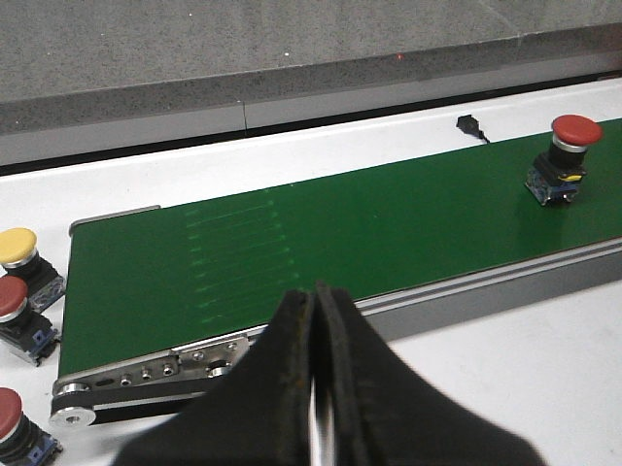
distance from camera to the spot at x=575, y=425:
360 millimeters
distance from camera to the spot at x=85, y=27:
652 millimeters
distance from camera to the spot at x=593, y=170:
467 millimeters
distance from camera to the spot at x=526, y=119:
653 millimeters
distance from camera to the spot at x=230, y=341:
345 millimeters
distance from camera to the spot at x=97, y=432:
364 millimeters
